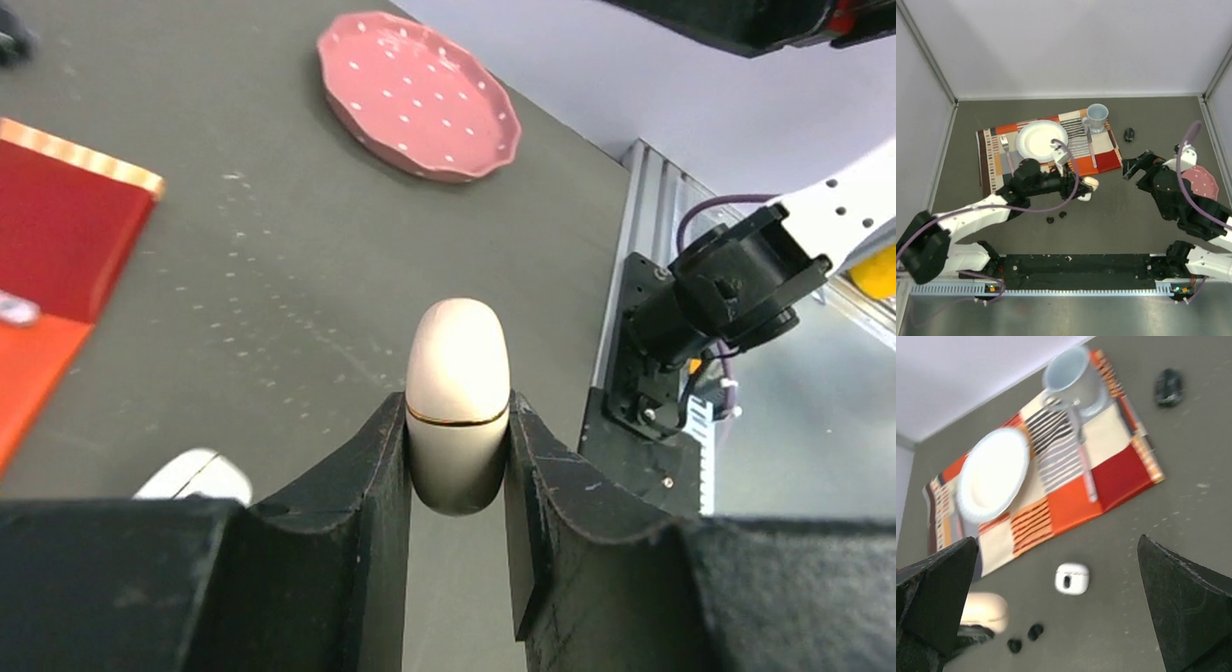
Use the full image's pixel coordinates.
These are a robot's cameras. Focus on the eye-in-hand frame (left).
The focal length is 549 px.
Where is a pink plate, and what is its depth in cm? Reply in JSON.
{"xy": [417, 99], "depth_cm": 50.3}
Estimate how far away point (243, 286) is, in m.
0.343
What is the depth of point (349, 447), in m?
0.105
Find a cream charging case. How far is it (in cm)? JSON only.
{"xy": [456, 364], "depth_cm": 11.2}
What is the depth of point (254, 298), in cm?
34.3
